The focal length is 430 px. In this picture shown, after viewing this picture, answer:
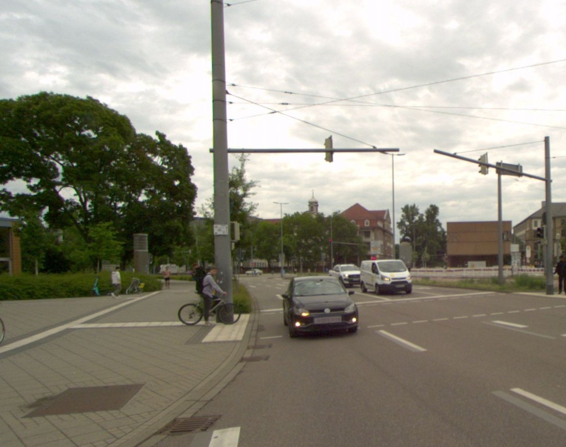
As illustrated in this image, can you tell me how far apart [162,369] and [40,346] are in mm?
4237

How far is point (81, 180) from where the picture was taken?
51.9 metres

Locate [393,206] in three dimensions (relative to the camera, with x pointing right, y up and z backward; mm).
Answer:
(10549, 1766, -39767)

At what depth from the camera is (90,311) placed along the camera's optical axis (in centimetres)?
1962

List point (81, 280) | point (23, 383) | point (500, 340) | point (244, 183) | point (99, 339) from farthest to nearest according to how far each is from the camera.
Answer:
point (81, 280) → point (244, 183) → point (99, 339) → point (500, 340) → point (23, 383)

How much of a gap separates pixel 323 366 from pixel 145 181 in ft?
150

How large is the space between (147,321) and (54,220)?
5047cm

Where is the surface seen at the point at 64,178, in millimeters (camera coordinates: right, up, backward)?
(-20163, 3917, -51942)

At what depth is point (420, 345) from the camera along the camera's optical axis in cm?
850

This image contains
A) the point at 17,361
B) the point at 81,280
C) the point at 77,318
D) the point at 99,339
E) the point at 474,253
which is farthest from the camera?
the point at 474,253

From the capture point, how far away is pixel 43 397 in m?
6.83

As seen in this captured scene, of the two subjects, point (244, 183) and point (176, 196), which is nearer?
point (244, 183)

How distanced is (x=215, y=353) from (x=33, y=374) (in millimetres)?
2924

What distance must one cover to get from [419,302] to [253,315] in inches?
276

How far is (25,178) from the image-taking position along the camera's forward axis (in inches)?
2392

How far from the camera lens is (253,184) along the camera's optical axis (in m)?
23.6

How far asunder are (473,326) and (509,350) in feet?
11.0

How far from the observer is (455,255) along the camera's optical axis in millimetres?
59672

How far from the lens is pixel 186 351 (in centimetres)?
1023

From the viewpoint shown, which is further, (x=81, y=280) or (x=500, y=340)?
(x=81, y=280)

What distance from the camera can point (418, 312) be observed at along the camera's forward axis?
14536 mm

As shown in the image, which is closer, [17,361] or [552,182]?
[17,361]

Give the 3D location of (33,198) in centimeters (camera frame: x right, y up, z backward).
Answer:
(-2334, 195, -5315)
